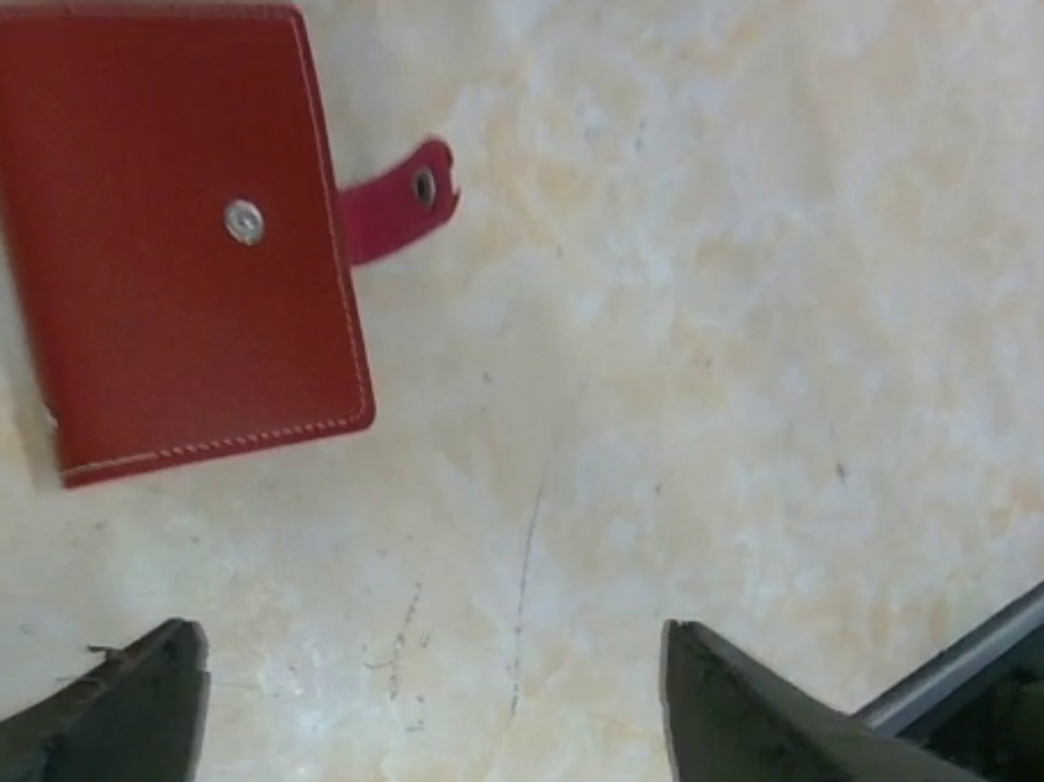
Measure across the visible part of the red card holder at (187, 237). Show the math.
Real span ≈ 10.2 cm
Edge pixels: (8, 248), (451, 161)
Span in pixels = √((451 - 8)² + (248 - 161)²) = 451 px
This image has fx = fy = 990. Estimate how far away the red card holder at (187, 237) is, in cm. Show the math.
Distance from the camera = focal length · real span / span in pixels = 990 · 10.2 / 451 = 22.4 cm
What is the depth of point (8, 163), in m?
0.209
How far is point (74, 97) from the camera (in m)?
0.213
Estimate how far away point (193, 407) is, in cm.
22.2
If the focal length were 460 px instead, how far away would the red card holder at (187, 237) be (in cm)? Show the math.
Distance from the camera = focal length · real span / span in pixels = 460 · 10.2 / 451 = 10.4 cm
